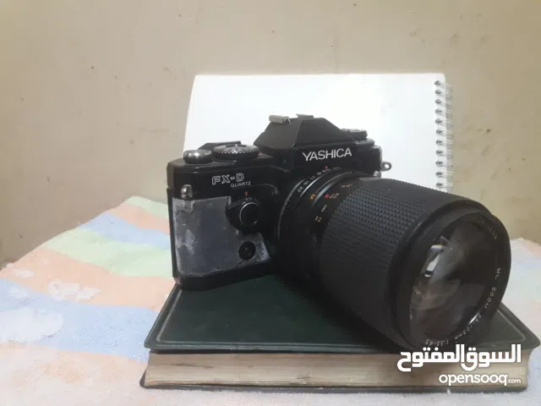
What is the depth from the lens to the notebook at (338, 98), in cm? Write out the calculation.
Edges: (190, 93), (451, 135)
Real span across the line of sight: about 20.4 cm
Span in pixels = sqrt((451 - 190)^2 + (135 - 93)^2) = 264 px
Focal length: about 440 px
Depth = focal length * real span / span in pixels = 440 * 20.4 / 264 = 34.0 cm
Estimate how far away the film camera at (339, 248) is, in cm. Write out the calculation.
Edges: (166, 179), (510, 274)
Real span across the line of sight: about 17.6 cm
Span in pixels = sqrt((510 - 166)^2 + (274 - 179)^2) = 357 px
Depth = focal length * real span / span in pixels = 440 * 17.6 / 357 = 21.7 cm
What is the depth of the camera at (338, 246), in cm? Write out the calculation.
Edges: (166, 180), (509, 274)
Real span across the line of sight: about 17.6 cm
Span in pixels = sqrt((509 - 166)^2 + (274 - 180)^2) = 356 px
Depth = focal length * real span / span in pixels = 440 * 17.6 / 356 = 21.8 cm
